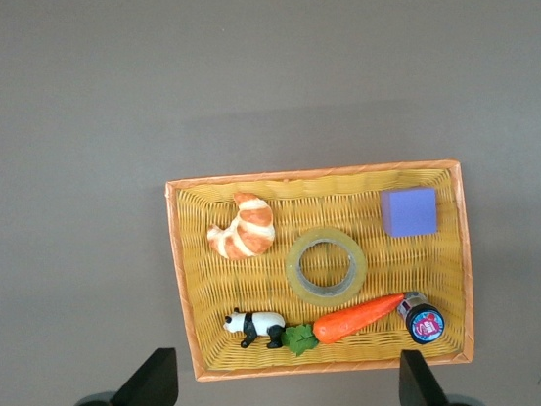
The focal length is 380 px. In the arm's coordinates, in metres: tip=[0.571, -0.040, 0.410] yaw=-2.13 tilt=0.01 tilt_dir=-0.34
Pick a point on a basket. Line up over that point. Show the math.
Basket: at (338, 198)
Where the gripper would land: (306, 250)
Offset right in the image ≈ 0.050 m
Offset up in the image ≈ 0.077 m
Image right, in the arm's axes = (cos(yaw), sin(yaw)) = (cos(-2.13), sin(-2.13)) = (-0.531, -0.848)
Image up, in the arm's axes = (-sin(yaw), cos(yaw)) = (0.848, -0.531)
Move = offset right × image right + offset up × image up = 0.050 × (-0.531, -0.848) + 0.077 × (0.848, -0.531) = (0.039, -0.083) m
New position = tip + move = (0.571, -0.040) + (0.039, -0.083) = (0.610, -0.123) m
Distance to move = √(0.039² + (-0.083)²) = 0.092 m
Lined up before moving (within 0.02 m)? 0.092 ≥ 0.02, so no
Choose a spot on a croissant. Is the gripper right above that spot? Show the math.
Croissant: at (248, 235)
Where the gripper would land: (306, 250)
Offset right in the image ≈ -0.078 m
Offset up in the image ≈ 0.029 m
Image right, in the arm's axes = (cos(yaw), sin(yaw)) = (cos(-2.13), sin(-2.13)) = (-0.531, -0.848)
Image up, in the arm's axes = (-sin(yaw), cos(yaw)) = (0.848, -0.531)
Move = offset right × image right + offset up × image up = -0.078 × (-0.531, -0.848) + 0.029 × (0.848, -0.531) = (0.066, 0.051) m
New position = tip + move = (0.571, -0.040) + (0.066, 0.051) = (0.637, 0.011) m
Distance to move = √(0.066² + 0.051²) = 0.083 m
Lined up (within 0.02 m)? 0.083 ≥ 0.02, so no
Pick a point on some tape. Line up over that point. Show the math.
Tape: at (332, 295)
Where the gripper would land: (306, 250)
Offset right in the image ≈ 0.034 m
Offset up in the image ≈ -0.059 m
Image right, in the arm's axes = (cos(yaw), sin(yaw)) = (cos(-2.13), sin(-2.13)) = (-0.531, -0.848)
Image up, in the arm's axes = (-sin(yaw), cos(yaw)) = (0.848, -0.531)
Move = offset right × image right + offset up × image up = 0.034 × (-0.531, -0.848) + (-0.059) × (0.848, -0.531) = (-0.068, 0.002) m
New position = tip + move = (0.571, -0.040) + (-0.068, 0.002) = (0.503, -0.038) m
Distance to move = √((-0.068)² + 0.002²) = 0.068 m
Lined up before moving (within 0.02 m)? 0.068 ≥ 0.02, so no
